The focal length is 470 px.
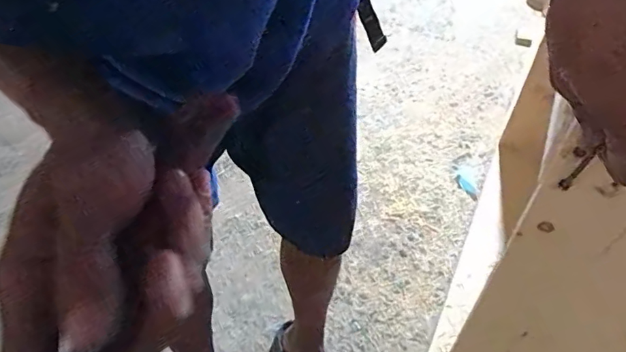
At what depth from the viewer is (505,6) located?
2367 millimetres

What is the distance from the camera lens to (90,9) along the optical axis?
0.758ft

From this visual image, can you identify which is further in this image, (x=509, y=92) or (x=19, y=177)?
(x=509, y=92)

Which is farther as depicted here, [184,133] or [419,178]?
[419,178]

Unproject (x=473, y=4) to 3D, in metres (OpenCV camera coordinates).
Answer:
(0.796, -0.859, 2.395)

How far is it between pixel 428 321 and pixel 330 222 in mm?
564

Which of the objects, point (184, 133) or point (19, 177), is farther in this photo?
point (19, 177)

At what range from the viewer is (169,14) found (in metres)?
0.249

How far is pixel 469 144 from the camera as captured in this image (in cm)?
155.9

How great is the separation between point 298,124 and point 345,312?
66.1 cm

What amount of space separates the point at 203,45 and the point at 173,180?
0.313 ft

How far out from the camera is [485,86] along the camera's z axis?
1.836 m

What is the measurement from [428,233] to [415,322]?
270 mm

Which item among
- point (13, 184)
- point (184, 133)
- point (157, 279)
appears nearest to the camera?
point (157, 279)

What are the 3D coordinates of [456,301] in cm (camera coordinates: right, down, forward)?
(30.2, 26.8, 104.0)

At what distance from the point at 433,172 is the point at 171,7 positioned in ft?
4.219

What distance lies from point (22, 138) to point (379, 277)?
114.7 centimetres

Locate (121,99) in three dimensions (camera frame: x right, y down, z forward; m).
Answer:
(-0.098, -0.039, 0.232)

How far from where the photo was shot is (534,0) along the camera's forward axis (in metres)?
2.418

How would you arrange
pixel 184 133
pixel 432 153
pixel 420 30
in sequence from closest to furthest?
pixel 184 133
pixel 432 153
pixel 420 30

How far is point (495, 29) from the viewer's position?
2.184 meters

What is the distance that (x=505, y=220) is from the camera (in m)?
1.206

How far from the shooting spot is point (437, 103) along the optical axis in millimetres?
1725
